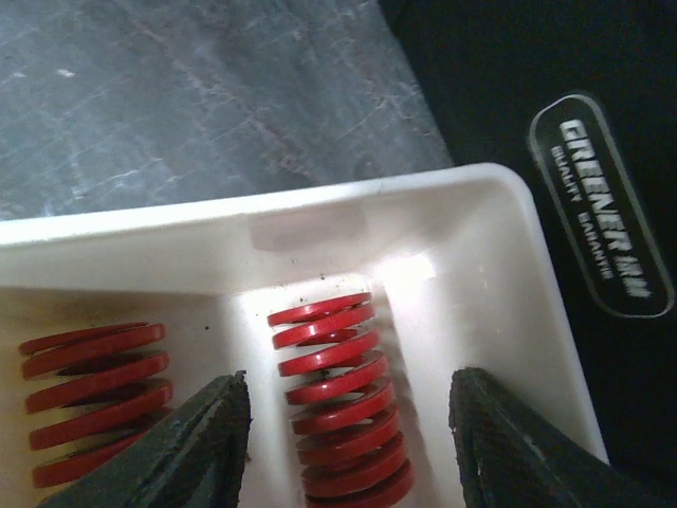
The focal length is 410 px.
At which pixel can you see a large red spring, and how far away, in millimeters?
(339,392), 103 millimeters

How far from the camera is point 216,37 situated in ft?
0.458

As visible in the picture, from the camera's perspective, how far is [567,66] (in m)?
0.097

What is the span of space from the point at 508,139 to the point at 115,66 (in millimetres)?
124

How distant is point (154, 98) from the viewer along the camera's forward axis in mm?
129

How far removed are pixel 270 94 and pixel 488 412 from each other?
119 millimetres

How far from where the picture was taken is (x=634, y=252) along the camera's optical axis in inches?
3.90

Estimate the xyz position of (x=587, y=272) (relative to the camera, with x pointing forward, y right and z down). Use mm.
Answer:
(114, 71, 6)

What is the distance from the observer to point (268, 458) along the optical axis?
0.115 metres

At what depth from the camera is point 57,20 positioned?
125 millimetres

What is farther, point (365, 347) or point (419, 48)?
point (419, 48)

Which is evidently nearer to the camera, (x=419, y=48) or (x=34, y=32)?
(x=34, y=32)

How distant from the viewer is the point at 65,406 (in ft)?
0.309

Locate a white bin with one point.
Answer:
[465,228]

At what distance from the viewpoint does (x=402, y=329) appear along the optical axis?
0.127m

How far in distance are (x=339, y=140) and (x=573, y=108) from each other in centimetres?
7.4

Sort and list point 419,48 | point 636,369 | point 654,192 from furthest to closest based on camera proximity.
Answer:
1. point 419,48
2. point 636,369
3. point 654,192

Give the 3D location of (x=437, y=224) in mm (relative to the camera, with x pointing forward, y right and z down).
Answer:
(103, 26, -7)

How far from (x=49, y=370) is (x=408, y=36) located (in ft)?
0.503
